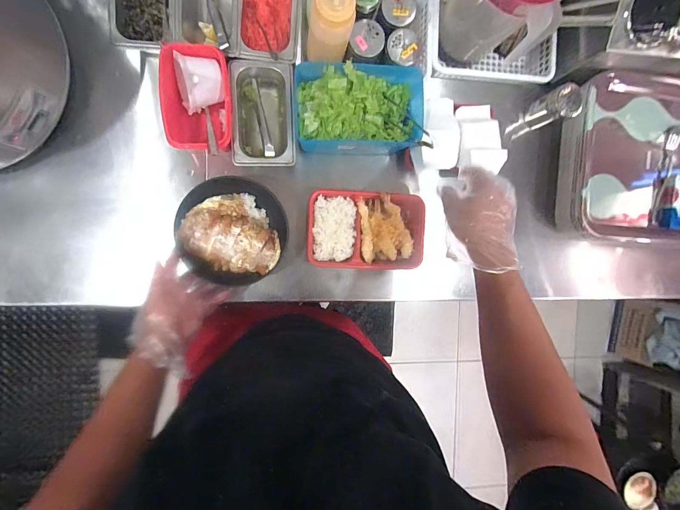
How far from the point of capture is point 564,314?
1.564 m

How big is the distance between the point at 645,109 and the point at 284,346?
2.801 feet

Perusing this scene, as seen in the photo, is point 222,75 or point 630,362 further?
point 630,362

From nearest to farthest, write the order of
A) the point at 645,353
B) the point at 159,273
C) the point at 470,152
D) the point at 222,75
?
the point at 159,273 → the point at 222,75 → the point at 470,152 → the point at 645,353

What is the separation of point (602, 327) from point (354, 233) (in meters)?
1.859

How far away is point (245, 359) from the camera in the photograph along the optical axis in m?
0.638

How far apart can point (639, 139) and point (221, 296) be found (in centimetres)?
87.8

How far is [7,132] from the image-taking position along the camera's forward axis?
0.477m

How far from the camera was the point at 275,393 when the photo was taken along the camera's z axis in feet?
2.042

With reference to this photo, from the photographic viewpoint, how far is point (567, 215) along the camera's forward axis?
67.7 cm

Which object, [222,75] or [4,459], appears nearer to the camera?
[222,75]

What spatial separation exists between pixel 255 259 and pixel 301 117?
0.251 m

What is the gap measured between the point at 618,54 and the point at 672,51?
0.088 m

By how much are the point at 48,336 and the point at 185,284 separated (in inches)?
51.34

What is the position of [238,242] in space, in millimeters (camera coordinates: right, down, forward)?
(-171, -22, 576)

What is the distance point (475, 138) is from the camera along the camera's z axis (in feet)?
2.098

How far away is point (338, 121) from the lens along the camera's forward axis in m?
0.557

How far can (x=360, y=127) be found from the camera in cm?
59.3

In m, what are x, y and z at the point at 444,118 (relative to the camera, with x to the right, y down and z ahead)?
(0.189, -0.247, 0.619)

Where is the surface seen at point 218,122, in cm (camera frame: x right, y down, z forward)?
(-21.3, -23.1, 59.7)

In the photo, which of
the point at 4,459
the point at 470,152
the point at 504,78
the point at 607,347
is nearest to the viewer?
the point at 470,152

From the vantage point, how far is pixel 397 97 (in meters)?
0.608

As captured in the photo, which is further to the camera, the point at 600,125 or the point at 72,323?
the point at 72,323
